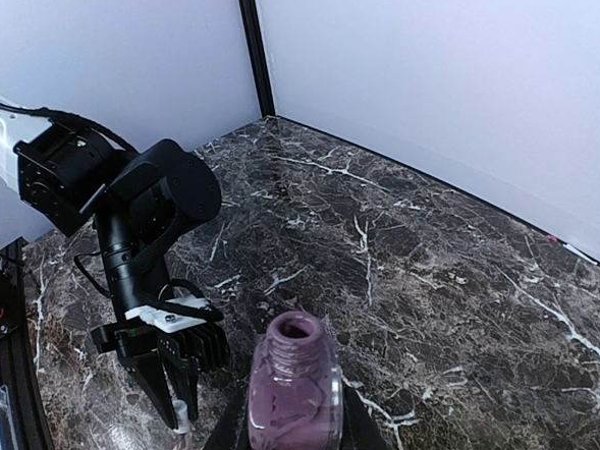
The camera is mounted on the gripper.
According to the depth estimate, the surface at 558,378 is 29cm from the camera.
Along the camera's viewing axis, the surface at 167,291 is 27cm out.
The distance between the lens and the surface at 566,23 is 31cm.
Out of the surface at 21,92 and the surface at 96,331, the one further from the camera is the surface at 21,92.
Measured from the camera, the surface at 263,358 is 8cm away.
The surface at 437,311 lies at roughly 39cm from the camera.
